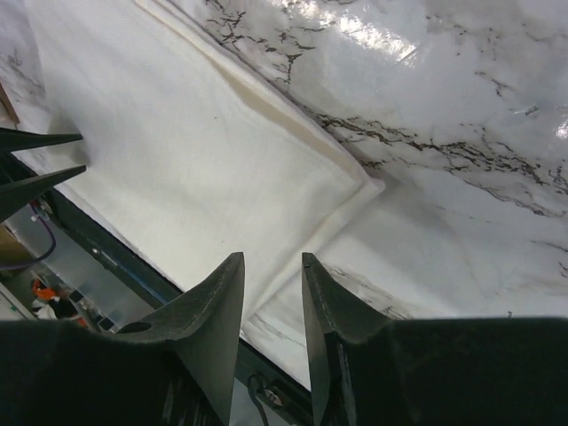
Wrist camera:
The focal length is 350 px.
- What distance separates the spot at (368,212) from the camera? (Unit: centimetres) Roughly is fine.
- Roughly 17 centimetres
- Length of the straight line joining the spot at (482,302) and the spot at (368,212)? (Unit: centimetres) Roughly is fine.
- Roughly 7 centimetres
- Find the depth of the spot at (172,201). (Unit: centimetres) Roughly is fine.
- Roughly 28 centimetres
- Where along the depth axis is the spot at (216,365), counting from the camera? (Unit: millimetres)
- Roughly 88 millimetres
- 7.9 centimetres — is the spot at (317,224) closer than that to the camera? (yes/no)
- No
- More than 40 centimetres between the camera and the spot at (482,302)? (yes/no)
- No
